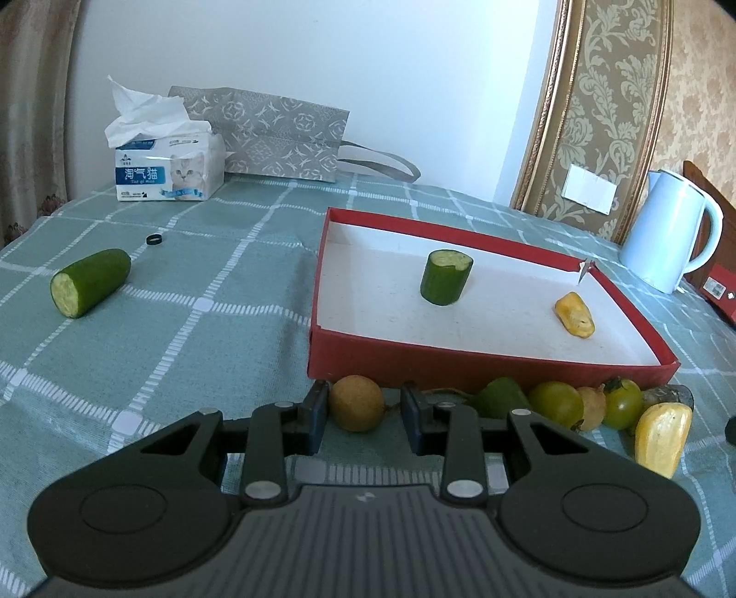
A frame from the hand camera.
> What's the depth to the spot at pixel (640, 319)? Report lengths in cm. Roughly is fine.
~27cm
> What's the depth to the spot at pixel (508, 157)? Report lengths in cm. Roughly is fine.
~75cm
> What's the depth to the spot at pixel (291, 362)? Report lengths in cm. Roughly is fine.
~19cm
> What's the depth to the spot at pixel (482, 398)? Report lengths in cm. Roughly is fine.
~16cm
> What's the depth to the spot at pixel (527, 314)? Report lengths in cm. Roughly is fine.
~29cm
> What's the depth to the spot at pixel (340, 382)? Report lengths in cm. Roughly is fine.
~16cm
